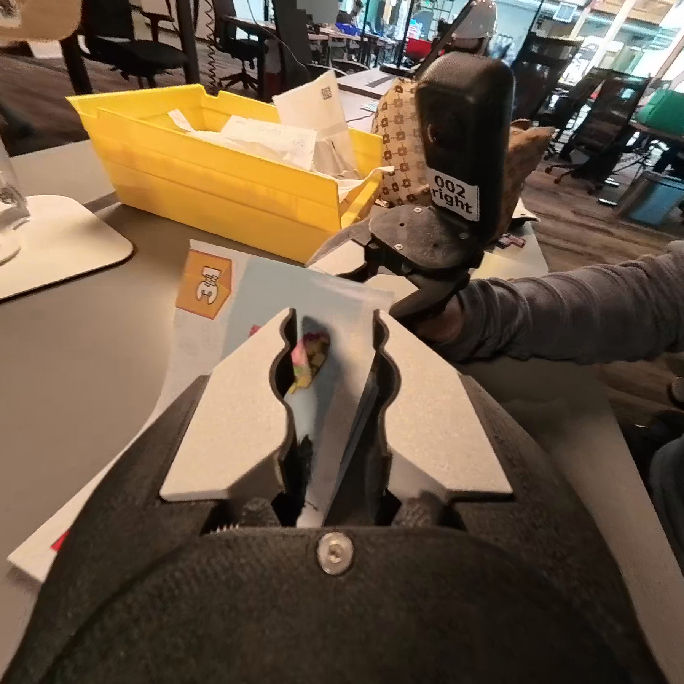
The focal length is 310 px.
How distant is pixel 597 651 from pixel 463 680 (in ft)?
0.063

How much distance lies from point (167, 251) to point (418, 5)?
6927 millimetres

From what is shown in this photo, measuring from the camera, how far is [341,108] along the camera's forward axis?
15.45 inches

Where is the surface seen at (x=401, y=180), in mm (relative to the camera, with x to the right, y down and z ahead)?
(99, -269, 514)

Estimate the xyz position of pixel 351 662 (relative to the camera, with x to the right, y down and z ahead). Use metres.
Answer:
(0.001, 0.042, 0.039)

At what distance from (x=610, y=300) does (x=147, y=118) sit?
1.795ft

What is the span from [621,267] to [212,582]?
15.59 inches

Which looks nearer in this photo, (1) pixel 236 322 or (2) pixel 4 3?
(1) pixel 236 322

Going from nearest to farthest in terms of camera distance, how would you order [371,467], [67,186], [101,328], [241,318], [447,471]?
[447,471] < [241,318] < [371,467] < [101,328] < [67,186]

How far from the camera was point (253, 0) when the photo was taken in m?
4.973

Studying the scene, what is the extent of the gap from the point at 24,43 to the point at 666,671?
19.645ft

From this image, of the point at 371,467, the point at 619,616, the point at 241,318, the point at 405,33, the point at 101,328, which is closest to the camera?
the point at 619,616

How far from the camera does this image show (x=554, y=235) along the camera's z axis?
101.79 inches

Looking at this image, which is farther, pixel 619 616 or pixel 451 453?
pixel 451 453

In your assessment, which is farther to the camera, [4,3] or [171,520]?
[4,3]

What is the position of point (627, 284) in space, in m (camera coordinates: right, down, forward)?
(0.263, -0.053, 0.285)

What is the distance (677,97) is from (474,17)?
2.907 m

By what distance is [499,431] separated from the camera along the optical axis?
0.077 m

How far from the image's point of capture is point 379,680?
0.125 feet

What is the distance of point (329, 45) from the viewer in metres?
3.930

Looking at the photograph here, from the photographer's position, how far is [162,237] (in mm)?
342

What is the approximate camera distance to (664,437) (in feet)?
1.346

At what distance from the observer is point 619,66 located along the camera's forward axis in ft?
14.348
